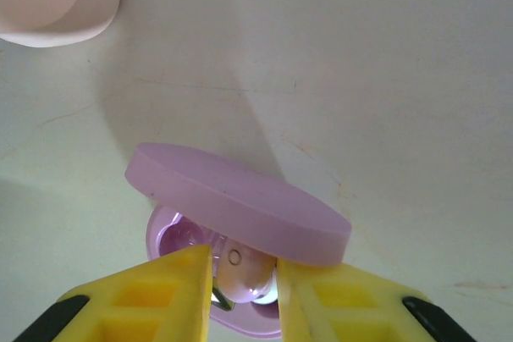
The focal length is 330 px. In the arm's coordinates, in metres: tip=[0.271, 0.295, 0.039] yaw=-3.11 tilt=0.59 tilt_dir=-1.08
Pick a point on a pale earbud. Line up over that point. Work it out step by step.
Pale earbud: pixel (240, 273)
Going straight down, the gripper lands at: (245, 262)
Gap right in the image ≈ 0.002 m
Gap up in the image ≈ 0.000 m
Image right, in the arm's axes = (cos(yaw), sin(yaw)) = (cos(-3.11), sin(-3.11)) = (-1.000, -0.032)
Image up, in the arm's axes = (-sin(yaw), cos(yaw)) = (0.032, -1.000)
Move = gap right * image right + gap up * image up = 0.002 * (-1.000, -0.032) + 0.000 * (0.032, -1.000) = (-0.002, 0.000) m
New position = tip + move = (0.271, 0.295) + (-0.002, 0.000) = (0.269, 0.295) m
Length of the move = sqrt((-0.002)^2 + 0.000^2) = 0.002 m
Lined up to begin with (within 0.02 m)? 0.002 < 0.02, so yes
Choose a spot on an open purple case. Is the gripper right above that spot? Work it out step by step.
Open purple case: pixel (250, 228)
Going straight down, the gripper lands at: (245, 262)
Gap right in the image ≈ 0.008 m
Gap up in the image ≈ 0.015 m
Image right, in the arm's axes = (cos(yaw), sin(yaw)) = (cos(-3.11), sin(-3.11)) = (-1.000, -0.032)
Image up, in the arm's axes = (-sin(yaw), cos(yaw)) = (0.032, -1.000)
Move = gap right * image right + gap up * image up = 0.008 * (-1.000, -0.032) + 0.015 * (0.032, -1.000) = (-0.008, -0.015) m
New position = tip + move = (0.271, 0.295) + (-0.008, -0.015) = (0.263, 0.280) m
Length of the move = sqrt((-0.008)^2 + (-0.015)^2) = 0.017 m
Lined up (within 0.02 m)? 0.017 < 0.02, so yes
